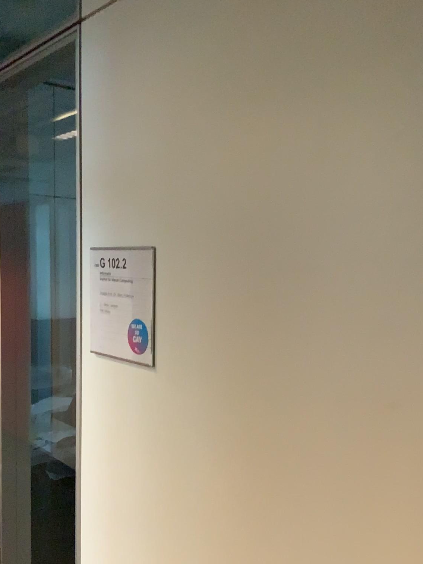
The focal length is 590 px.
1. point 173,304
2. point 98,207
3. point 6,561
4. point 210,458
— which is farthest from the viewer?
point 6,561

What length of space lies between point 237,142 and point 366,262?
0.28m

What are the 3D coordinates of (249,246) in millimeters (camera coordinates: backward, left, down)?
(-858, -54, -51)

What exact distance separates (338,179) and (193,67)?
13.8 inches

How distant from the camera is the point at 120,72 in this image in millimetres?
1111

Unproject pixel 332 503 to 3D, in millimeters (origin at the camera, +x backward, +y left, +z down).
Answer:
(-747, -153, 279)

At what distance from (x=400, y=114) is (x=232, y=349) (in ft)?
1.31

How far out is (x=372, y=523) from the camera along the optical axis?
0.70 metres

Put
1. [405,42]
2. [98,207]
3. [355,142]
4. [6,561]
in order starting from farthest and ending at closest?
[6,561], [98,207], [355,142], [405,42]

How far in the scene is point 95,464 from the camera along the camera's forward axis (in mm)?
1189

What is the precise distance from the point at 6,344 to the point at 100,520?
63 cm

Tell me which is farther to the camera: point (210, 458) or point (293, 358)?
point (210, 458)

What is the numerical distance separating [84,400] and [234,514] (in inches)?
18.2

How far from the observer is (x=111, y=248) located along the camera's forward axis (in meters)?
1.13

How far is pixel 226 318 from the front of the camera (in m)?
0.90

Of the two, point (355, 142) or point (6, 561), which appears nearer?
point (355, 142)

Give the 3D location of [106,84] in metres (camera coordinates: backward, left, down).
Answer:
(-1.15, 0.20, -0.38)

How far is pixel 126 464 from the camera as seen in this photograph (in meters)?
1.11

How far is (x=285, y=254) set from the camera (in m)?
0.81

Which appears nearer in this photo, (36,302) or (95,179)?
(95,179)

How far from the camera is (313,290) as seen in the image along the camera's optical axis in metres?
0.77

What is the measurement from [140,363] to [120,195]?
0.31 m

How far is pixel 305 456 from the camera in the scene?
2.57 ft
